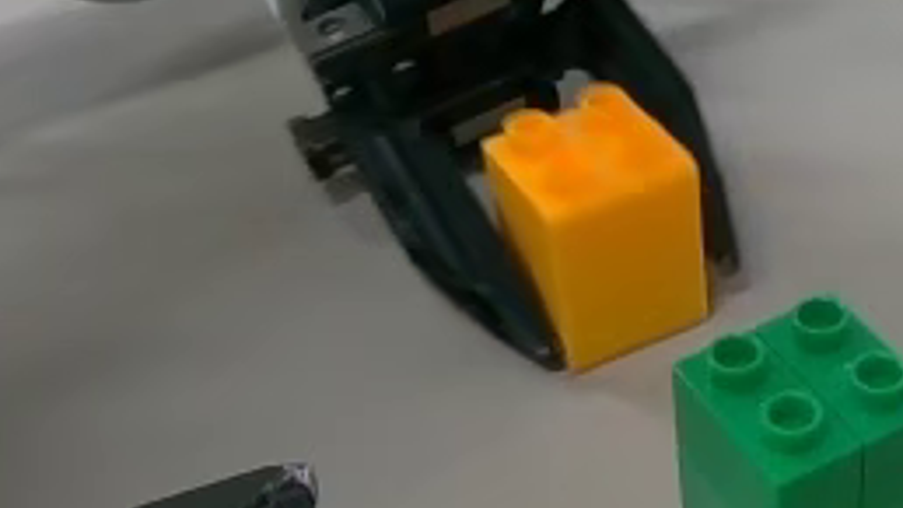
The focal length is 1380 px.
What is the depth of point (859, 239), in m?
0.287
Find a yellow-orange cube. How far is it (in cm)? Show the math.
Position in the image: (593, 183)
Edge pixels: (567, 114), (654, 339)
Apparent span = √((654 − 567)² + (339 − 114)²) = 241 px
Real span ≈ 4.7 cm
Depth = focal length × real span / apparent span = 1380 × 4.7 / 241 = 26.9 cm
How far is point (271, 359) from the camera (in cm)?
27.7
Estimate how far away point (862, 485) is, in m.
0.208
